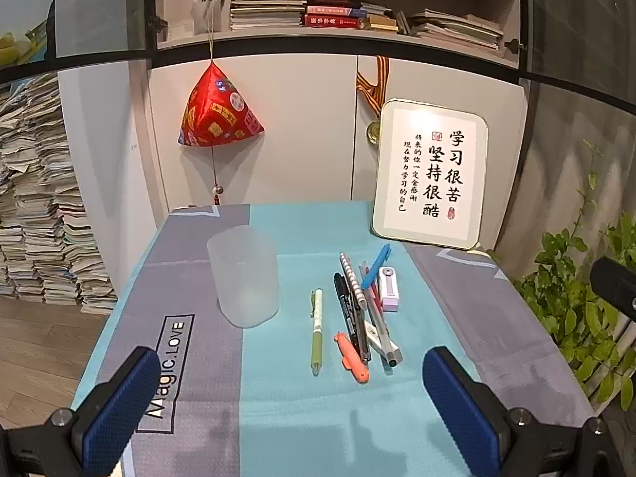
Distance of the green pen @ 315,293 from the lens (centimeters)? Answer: Close to 39.6 centimeters.
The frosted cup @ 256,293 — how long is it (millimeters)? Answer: 114 millimeters or so.
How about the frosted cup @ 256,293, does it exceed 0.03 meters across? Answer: Yes.
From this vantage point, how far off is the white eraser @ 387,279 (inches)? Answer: Around 15.9 inches.
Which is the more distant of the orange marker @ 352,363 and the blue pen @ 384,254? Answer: The blue pen is the farther one.
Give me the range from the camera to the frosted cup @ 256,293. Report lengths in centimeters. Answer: I'd say 33.6 centimeters.
